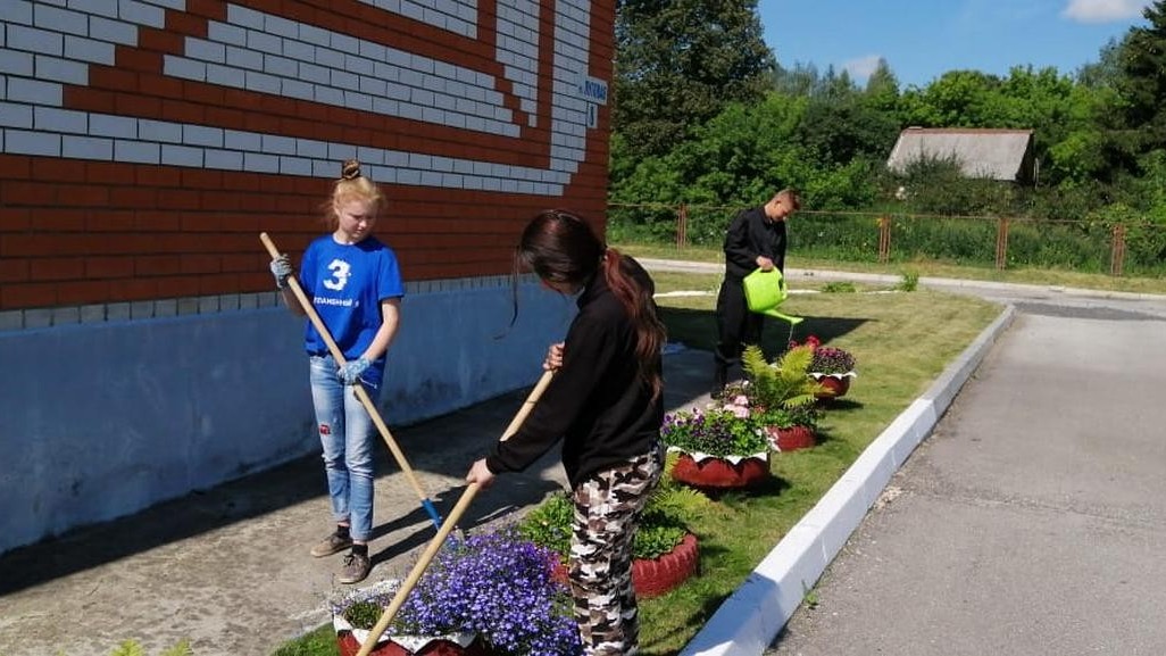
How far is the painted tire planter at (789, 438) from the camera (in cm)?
685.9
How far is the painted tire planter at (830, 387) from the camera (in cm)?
821.9
